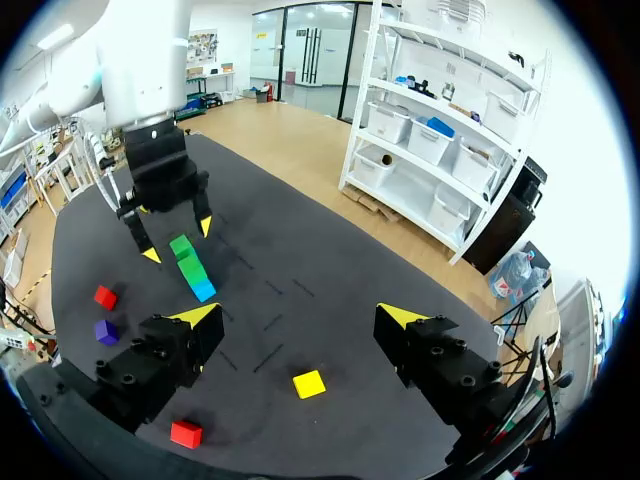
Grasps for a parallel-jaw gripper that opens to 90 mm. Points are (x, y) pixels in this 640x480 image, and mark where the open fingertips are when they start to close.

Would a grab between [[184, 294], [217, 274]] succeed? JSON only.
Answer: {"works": true}

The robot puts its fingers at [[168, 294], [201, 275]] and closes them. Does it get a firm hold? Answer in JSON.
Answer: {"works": false, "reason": "finger_hits_object"}

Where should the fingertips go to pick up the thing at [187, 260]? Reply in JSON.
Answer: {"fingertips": [[184, 287], [212, 271]]}

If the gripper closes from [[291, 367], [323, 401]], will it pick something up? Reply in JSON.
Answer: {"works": true}

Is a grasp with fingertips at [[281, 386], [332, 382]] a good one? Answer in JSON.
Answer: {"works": true}

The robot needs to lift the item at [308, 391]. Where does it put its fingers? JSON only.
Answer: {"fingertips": [[287, 391], [326, 378]]}

